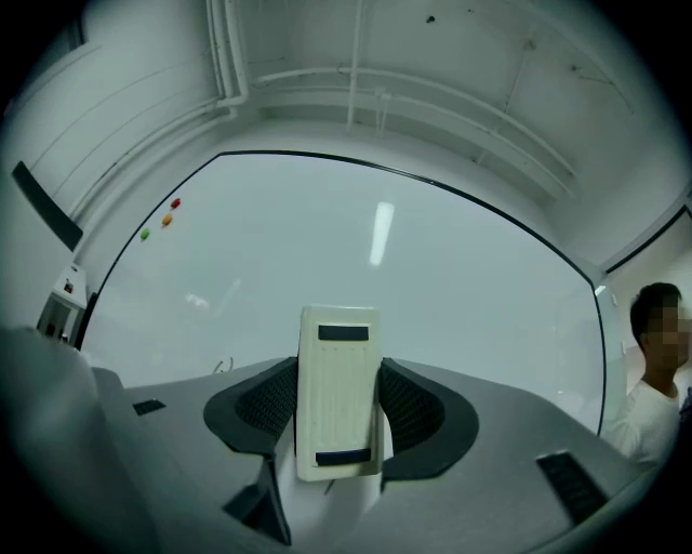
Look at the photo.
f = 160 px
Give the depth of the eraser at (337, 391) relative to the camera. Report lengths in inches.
3.2 in, roughly.
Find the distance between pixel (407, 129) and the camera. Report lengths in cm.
136.2 cm or so.
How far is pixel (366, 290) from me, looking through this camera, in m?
0.168 m from the camera.
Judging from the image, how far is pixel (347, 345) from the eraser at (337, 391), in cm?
It comes to 2.7 cm.
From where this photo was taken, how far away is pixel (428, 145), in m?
1.301 m, roughly.
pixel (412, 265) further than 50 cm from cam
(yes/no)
no
